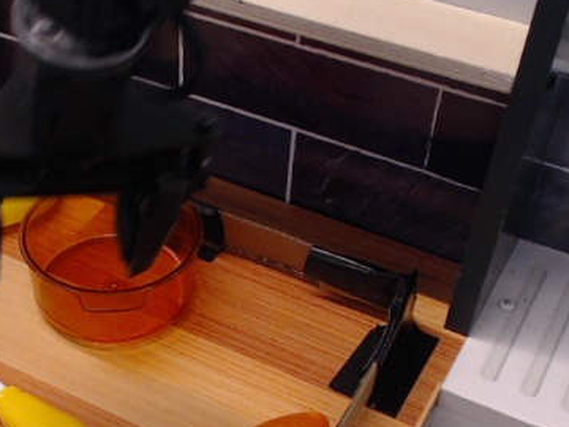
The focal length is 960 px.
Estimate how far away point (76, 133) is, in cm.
30.0
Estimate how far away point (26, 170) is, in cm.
32.5
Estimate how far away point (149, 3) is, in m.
0.26
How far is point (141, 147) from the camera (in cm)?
31.4
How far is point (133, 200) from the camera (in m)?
0.35
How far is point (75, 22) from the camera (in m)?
0.26
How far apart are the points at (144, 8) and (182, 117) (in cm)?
6.9
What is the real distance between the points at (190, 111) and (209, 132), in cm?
1.1
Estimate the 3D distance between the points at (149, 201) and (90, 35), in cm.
7.8
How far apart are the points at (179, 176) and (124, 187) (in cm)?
2.1
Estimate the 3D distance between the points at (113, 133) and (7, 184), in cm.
4.3
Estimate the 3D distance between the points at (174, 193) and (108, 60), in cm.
7.0
